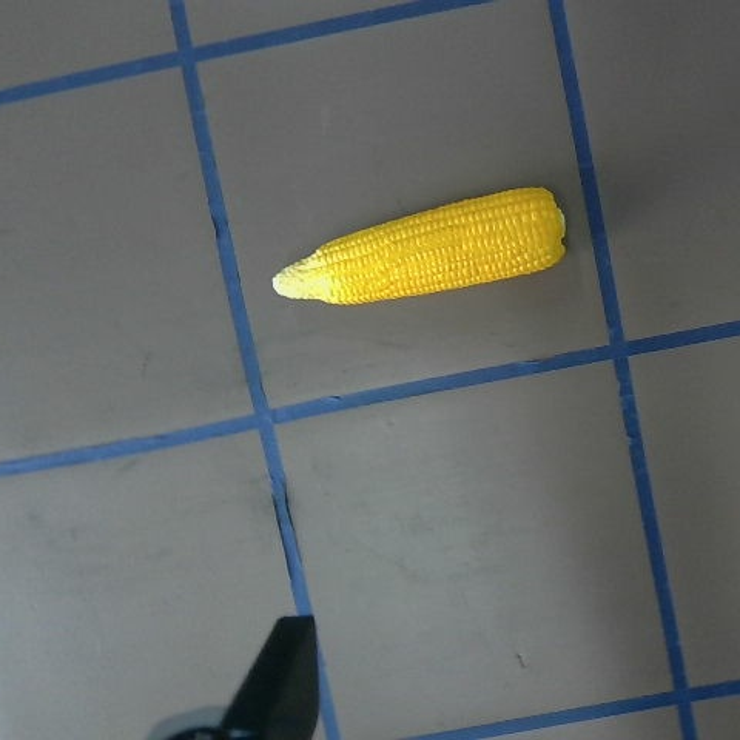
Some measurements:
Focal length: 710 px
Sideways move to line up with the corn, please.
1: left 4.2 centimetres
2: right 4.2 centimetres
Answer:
1
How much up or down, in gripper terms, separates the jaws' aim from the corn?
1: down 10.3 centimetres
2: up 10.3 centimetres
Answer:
2
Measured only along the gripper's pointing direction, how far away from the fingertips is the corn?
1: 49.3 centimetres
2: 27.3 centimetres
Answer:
2
